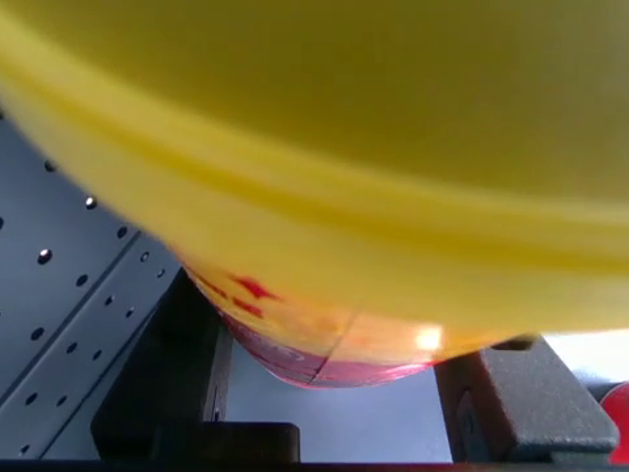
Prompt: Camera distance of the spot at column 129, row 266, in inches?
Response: 7.3 inches

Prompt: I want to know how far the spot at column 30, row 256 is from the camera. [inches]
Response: 5.4 inches

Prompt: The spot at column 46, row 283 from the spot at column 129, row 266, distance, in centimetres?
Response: 4.1 centimetres

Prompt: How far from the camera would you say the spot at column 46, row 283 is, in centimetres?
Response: 14.8 centimetres

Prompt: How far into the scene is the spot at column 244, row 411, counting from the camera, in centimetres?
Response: 20.3 centimetres

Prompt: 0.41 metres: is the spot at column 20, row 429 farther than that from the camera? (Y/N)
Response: N

